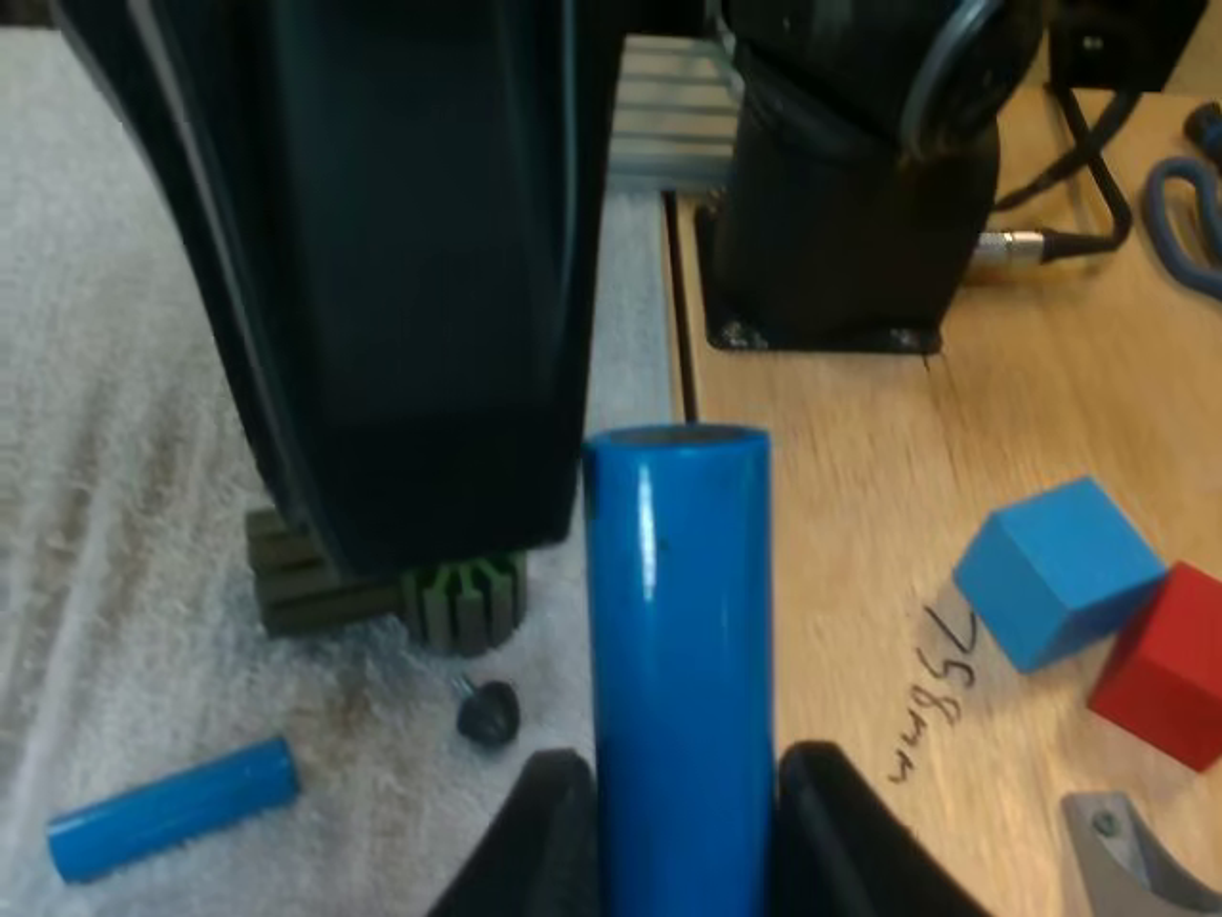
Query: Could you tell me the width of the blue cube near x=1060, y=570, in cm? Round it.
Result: Around 6 centimetres, I'd say.
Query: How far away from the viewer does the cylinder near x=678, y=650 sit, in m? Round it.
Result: 0.09 metres from the camera.
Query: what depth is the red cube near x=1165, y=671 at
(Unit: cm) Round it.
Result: 35 centimetres or so.
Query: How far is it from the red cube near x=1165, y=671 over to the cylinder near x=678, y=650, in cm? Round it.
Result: Around 31 centimetres, point to point.
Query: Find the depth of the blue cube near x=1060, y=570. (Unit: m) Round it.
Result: 0.36 metres.
